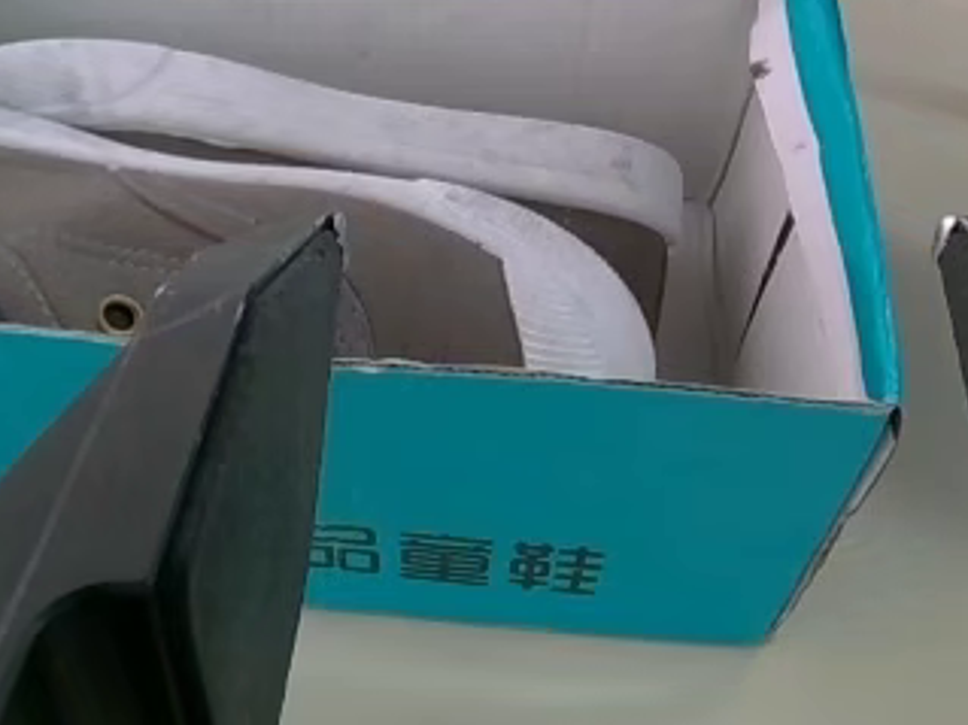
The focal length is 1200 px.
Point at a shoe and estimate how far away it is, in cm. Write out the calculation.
Location: (602, 183)
Opposite edges: (34, 41), (677, 241)
Span in the image = sqrt((677 - 34)**2 + (241 - 41)**2) = 673 px
Physical span ~ 13.8 cm
Distance = focal length * physical span / span in the image = 1200 * 13.8 / 673 = 24.6 cm
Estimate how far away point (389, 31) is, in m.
0.284
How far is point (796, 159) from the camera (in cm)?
23.0
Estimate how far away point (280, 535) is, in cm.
7.9
